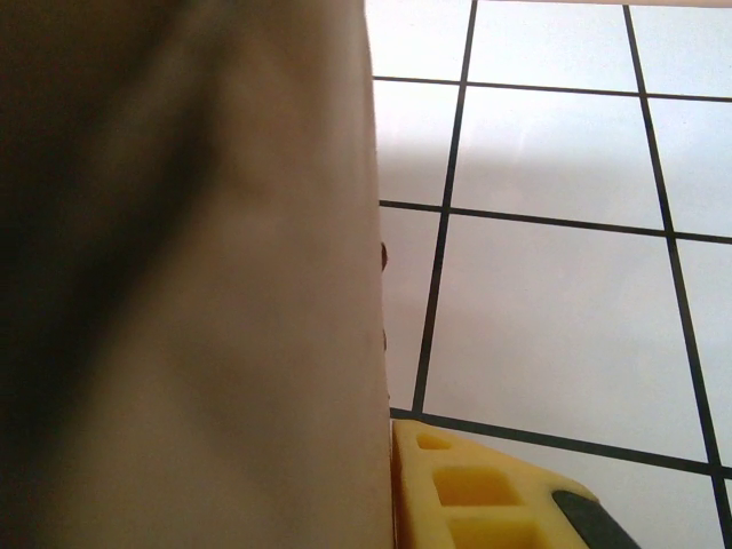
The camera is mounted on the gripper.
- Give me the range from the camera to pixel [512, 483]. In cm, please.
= 6.6
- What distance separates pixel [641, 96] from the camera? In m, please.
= 0.250
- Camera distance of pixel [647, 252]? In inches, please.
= 7.7
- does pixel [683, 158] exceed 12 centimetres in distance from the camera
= yes
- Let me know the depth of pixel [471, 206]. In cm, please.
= 21.6
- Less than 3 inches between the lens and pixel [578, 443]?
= no
